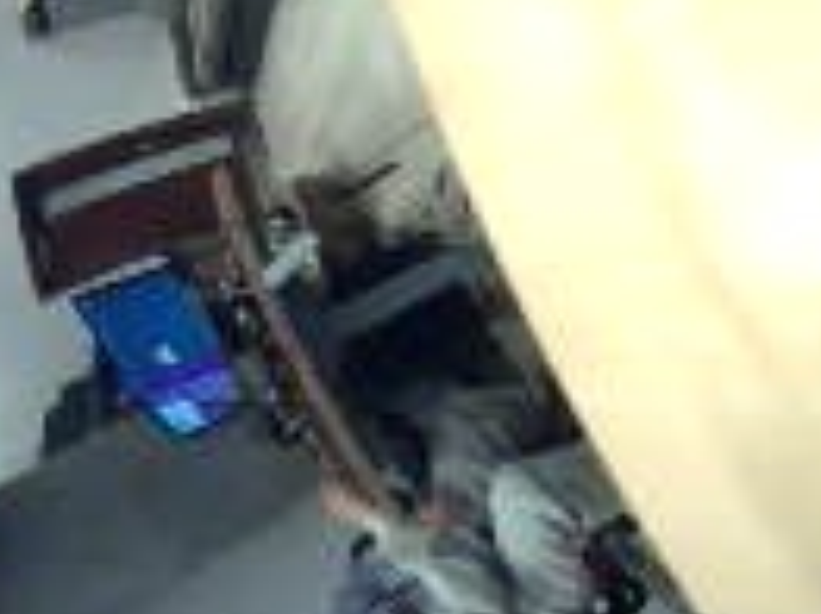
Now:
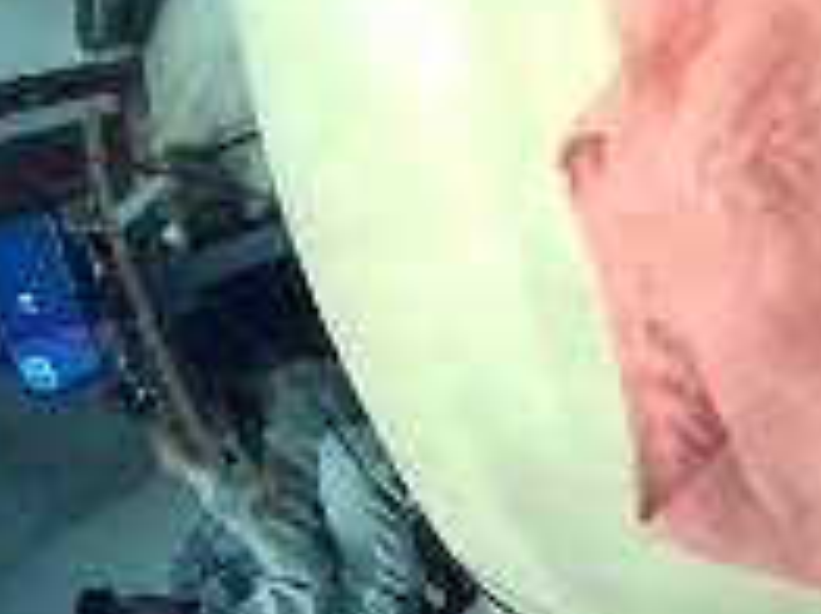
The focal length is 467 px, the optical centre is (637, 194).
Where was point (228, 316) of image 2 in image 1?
[385, 353]
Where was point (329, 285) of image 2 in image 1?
[602, 397]
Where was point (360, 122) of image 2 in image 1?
[678, 245]
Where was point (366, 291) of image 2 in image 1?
[666, 411]
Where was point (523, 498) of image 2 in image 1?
out of view
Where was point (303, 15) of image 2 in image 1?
[561, 107]
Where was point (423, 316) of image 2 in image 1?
[754, 443]
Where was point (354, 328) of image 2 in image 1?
[636, 440]
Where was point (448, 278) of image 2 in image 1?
[805, 414]
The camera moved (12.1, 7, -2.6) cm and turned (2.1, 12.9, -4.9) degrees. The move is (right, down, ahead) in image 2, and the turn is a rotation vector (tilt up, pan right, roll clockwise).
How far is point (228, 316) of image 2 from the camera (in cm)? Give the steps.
Match in image 1: (385, 353)
Lens distortion: too large to triangulate
Estimated depth ≈ 129.4 cm
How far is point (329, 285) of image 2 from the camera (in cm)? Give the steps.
Match in image 1: (602, 397)
Lens distortion: too large to triangulate
Estimated depth ≈ 28.8 cm
